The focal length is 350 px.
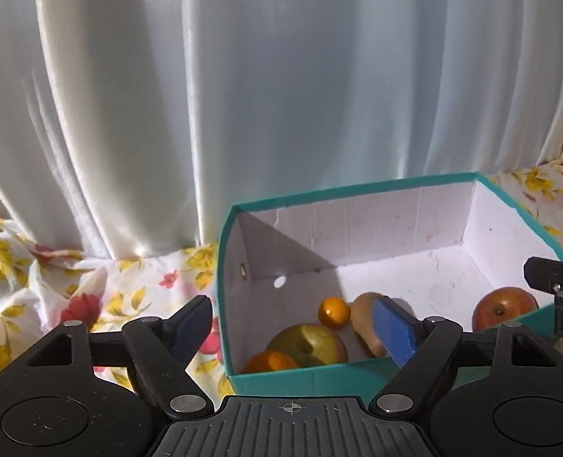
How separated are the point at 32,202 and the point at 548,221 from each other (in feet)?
2.48

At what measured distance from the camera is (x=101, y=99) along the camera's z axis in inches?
13.00

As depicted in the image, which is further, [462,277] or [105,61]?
[462,277]

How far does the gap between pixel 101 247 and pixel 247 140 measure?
26.1 cm

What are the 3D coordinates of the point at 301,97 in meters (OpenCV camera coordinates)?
(0.023, -0.158, 0.403)

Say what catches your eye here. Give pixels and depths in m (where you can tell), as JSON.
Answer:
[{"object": "small orange fruit", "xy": [333, 310], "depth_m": 0.329}, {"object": "teal-rimmed white box", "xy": [384, 188], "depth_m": 0.363}, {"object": "white curtain", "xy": [243, 72], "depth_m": 0.359}, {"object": "red apple", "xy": [503, 313], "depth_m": 0.263}, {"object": "floral cloth", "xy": [9, 274], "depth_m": 0.360}, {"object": "kiwi", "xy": [365, 320]}]

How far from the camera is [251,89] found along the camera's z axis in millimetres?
374

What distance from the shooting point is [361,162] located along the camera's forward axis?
48.2 centimetres

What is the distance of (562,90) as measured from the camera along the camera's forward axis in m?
0.48

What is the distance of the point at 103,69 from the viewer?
31.4 centimetres

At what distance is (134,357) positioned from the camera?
7.8cm

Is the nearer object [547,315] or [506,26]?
[547,315]

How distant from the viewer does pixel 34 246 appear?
0.42 meters

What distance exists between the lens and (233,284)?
31.4cm

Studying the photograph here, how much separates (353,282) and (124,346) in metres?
0.33

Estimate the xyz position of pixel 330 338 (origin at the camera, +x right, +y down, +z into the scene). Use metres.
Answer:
(0.039, 0.088, 0.269)

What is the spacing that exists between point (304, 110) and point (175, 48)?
174mm
